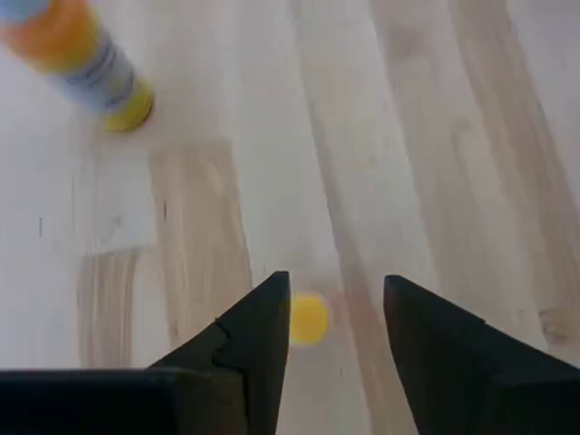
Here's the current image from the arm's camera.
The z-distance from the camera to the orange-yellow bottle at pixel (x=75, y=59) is 153mm.
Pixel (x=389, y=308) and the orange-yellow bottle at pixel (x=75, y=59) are 147mm apart.
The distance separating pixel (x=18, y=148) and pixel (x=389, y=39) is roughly 210mm.
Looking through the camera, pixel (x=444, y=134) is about 205mm away.
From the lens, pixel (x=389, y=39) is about 218mm away.
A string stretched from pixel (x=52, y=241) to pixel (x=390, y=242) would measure 171mm.
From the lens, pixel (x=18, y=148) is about 212mm away.
